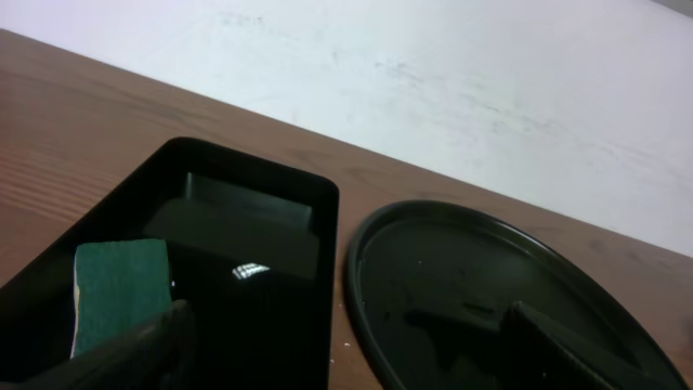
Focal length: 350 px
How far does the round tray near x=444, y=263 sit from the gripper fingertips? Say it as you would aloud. thirty-four centimetres
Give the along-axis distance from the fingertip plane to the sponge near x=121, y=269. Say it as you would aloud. twelve centimetres
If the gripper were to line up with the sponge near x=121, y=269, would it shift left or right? left
